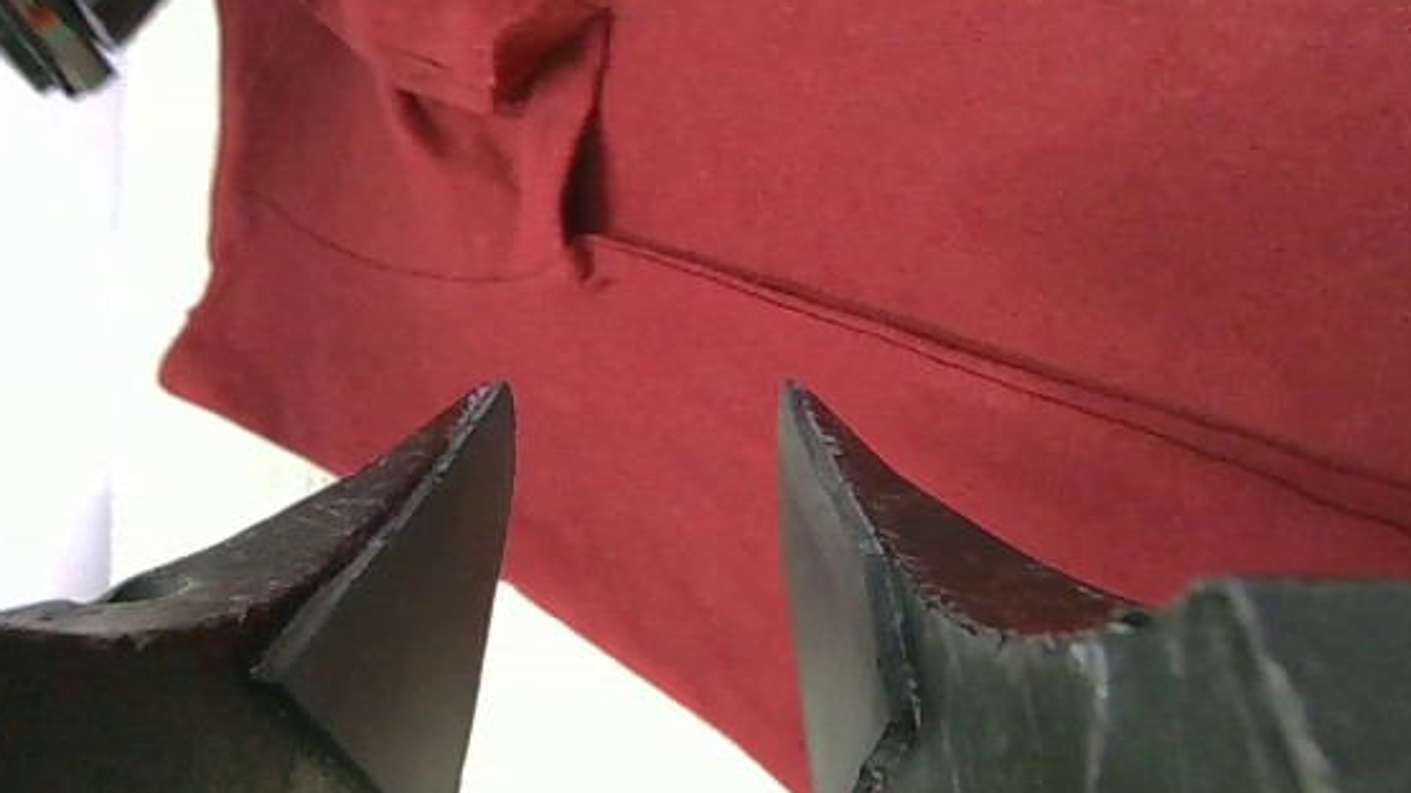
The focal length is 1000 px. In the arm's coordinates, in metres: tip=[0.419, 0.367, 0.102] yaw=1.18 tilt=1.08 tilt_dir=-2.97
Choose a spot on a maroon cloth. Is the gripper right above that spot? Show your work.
Maroon cloth: at (964, 57)
Spot straight below the gripper: (927, 368)
Offset right in the picture: about 0.008 m
Offset up in the picture: about 0.063 m
Picture right, in the arm's axes = (cos(yaw), sin(yaw)) = (cos(1.18), sin(1.18)) = (0.381, 0.925)
Picture up, in the arm's axes = (-sin(yaw), cos(yaw)) = (-0.925, 0.381)
Move = offset right * picture right + offset up * picture up = 0.008 * (0.381, 0.925) + 0.063 * (-0.925, 0.381) = (-0.055, 0.031) m
New position = tip + move = (0.419, 0.367) + (-0.055, 0.031) = (0.364, 0.398) m
Length of the move = sqrt((-0.055)^2 + 0.031^2) = 0.063 m
Lined up (within 0.02 m)? 0.063 >= 0.02, so no
